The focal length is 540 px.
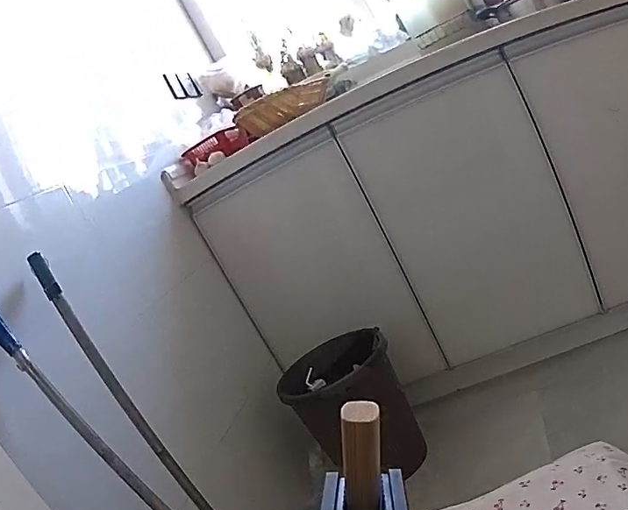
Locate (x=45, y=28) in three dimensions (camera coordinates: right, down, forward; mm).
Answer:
(-610, -539, 1048)

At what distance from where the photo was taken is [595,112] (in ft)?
3.33

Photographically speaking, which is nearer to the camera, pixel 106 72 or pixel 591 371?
pixel 591 371

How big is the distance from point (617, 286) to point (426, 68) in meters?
0.66

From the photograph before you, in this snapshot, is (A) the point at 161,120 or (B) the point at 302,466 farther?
(A) the point at 161,120

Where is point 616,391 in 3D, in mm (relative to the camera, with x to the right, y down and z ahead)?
(642, 270, 995)

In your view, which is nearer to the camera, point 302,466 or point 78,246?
point 78,246

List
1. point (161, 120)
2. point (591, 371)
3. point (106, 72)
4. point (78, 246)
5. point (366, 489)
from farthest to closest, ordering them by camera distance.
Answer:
point (161, 120)
point (106, 72)
point (591, 371)
point (78, 246)
point (366, 489)

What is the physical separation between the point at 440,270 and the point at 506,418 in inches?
14.55

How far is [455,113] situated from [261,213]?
0.49 metres

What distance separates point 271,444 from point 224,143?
2.430 ft

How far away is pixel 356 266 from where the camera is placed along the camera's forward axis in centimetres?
124.9

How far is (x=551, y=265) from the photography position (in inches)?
44.97

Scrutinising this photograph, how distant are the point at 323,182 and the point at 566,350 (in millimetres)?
701

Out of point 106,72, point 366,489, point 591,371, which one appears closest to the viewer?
point 366,489

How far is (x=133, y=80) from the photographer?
132.5 cm

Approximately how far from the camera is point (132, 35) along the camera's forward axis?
1.40 meters

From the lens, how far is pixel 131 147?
1.20 meters

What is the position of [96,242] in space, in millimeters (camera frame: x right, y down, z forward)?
(-412, -37, 970)

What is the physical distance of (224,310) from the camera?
4.163 ft

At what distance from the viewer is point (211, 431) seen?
103.0 cm

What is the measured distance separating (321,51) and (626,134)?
3.354 feet

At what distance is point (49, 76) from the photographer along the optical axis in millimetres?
1017
